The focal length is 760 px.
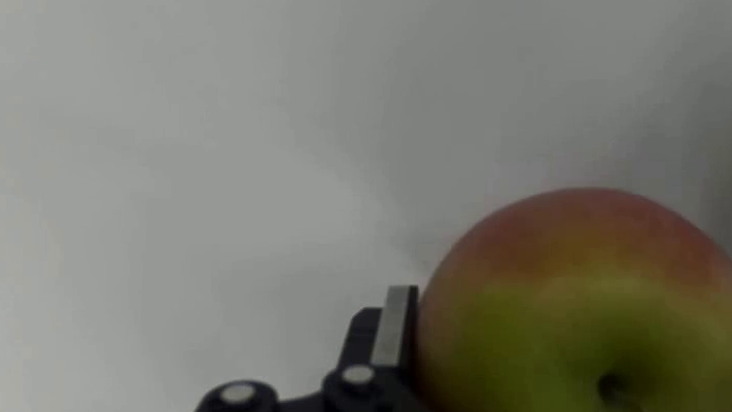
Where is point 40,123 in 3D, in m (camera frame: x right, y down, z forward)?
(-0.081, -0.020, 0.198)

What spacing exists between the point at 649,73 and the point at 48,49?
149mm

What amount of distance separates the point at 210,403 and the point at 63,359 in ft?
0.343

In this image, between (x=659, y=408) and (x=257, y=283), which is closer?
(x=659, y=408)

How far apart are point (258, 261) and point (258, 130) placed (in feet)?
0.110

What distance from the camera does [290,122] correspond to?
19.4 centimetres

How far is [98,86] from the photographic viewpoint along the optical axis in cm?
19.7

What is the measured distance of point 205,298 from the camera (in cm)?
20.0

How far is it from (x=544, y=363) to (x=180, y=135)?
115 millimetres

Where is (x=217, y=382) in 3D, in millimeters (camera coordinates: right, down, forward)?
(-39, 47, 202)

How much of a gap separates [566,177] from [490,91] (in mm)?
30

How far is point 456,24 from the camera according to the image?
0.621 ft

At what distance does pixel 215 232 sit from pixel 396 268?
4.7cm

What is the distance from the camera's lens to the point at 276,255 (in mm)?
198

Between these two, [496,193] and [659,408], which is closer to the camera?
[659,408]

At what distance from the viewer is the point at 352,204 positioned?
19.5cm

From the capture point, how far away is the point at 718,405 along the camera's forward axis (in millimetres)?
119

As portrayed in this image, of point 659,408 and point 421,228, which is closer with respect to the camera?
point 659,408

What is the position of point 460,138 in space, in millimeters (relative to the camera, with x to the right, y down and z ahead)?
(24, -17, 192)

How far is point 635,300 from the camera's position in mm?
122

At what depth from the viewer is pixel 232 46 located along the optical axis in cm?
19.3
